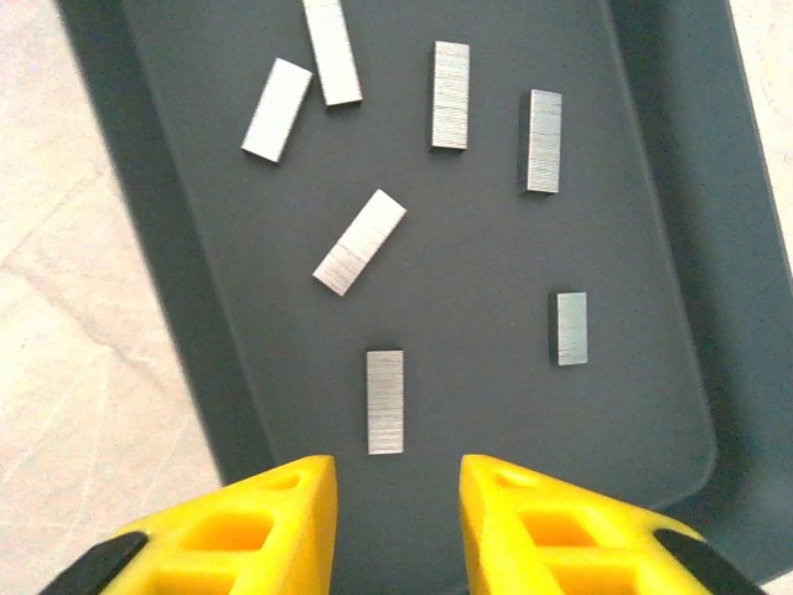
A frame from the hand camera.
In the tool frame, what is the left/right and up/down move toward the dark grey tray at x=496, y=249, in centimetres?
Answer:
right by 3.6 centimetres and up by 1.1 centimetres
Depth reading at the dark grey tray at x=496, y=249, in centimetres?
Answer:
about 17.6 centimetres
